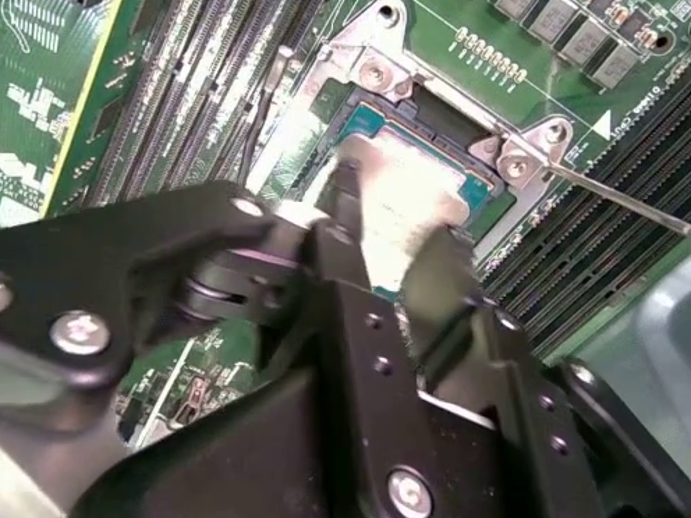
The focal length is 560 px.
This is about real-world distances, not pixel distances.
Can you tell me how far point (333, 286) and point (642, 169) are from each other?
112 mm

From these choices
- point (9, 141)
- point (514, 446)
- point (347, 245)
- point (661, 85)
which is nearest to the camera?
point (514, 446)

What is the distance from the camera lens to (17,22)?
0.145 meters

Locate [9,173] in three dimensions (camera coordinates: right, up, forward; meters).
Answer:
(-0.104, 0.027, 0.170)

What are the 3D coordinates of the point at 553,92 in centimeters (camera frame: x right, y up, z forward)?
(5.5, 4.4, 14.7)

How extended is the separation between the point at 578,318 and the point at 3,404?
0.561ft

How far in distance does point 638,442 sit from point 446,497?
5.5 cm

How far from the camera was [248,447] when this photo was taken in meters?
0.066

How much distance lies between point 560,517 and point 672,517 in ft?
0.103

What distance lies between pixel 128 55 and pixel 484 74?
8.9 centimetres

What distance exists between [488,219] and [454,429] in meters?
0.095

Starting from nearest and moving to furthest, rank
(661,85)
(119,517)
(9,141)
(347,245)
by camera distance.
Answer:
(119,517)
(347,245)
(661,85)
(9,141)

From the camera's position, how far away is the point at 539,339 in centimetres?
19.2

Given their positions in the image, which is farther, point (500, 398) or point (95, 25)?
point (95, 25)

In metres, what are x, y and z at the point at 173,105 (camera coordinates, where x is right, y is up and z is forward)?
(-0.047, 0.042, 0.152)

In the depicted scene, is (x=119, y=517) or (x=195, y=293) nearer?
(x=119, y=517)

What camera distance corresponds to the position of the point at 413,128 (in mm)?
151

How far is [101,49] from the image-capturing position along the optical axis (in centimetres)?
11.5

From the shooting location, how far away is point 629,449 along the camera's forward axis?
98 mm

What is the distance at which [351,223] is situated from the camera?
119mm

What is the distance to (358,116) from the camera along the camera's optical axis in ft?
0.491

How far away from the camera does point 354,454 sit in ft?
0.212

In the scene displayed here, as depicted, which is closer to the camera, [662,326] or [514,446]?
[514,446]
